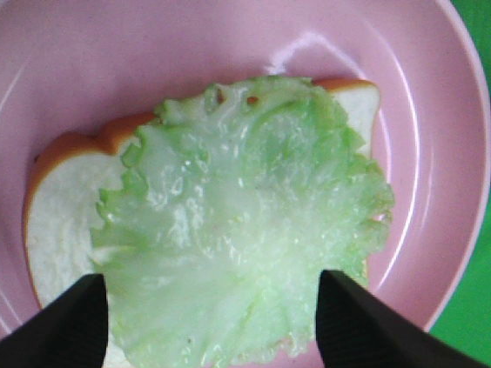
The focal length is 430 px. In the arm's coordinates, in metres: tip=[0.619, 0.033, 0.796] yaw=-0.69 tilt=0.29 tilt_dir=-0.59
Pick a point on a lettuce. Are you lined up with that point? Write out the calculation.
Lettuce: pixel (248, 195)
Where the gripper would land: (181, 249)
Error right in the image ≈ 0.023 m
Error up in the image ≈ 0.019 m
Image right, in the arm's axes = (cos(yaw), sin(yaw)) = (cos(-0.69), sin(-0.69)) = (0.771, -0.637)
Image up, in the arm's axes = (-sin(yaw), cos(yaw)) = (0.637, 0.771)
Move = error right × image right + error up × image up = 0.023 × (0.771, -0.637) + 0.019 × (0.637, 0.771) = (0.030, 0.000) m
Goal = tip + move = (0.619, 0.033) + (0.030, 0.000) = (0.649, 0.033) m
Distance to move = √(0.030² + 0.000²) = 0.030 m
Lined up (within 0.02 m)? 0.030 ≥ 0.02, so no
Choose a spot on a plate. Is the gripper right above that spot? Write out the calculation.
Plate: pixel (35, 70)
Where the gripper would land: (181, 249)
Error right in the image ≈ -0.043 m
Error up in the image ≈ 0.059 m
Image right, in the arm's axes = (cos(yaw), sin(yaw)) = (cos(-0.69), sin(-0.69)) = (0.771, -0.637)
Image up, in the arm's axes = (-sin(yaw), cos(yaw)) = (0.637, 0.771)
Move = error right × image right + error up × image up = -0.043 × (0.771, -0.637) + 0.059 × (0.637, 0.771) = (0.004, 0.073) m
Goal = tip + move = (0.619, 0.033) + (0.004, 0.073) = (0.623, 0.106) m
Distance to move = √(0.004² + 0.073²) = 0.073 m
Lined up (within 0.02 m)? 0.073 ≥ 0.02, so no
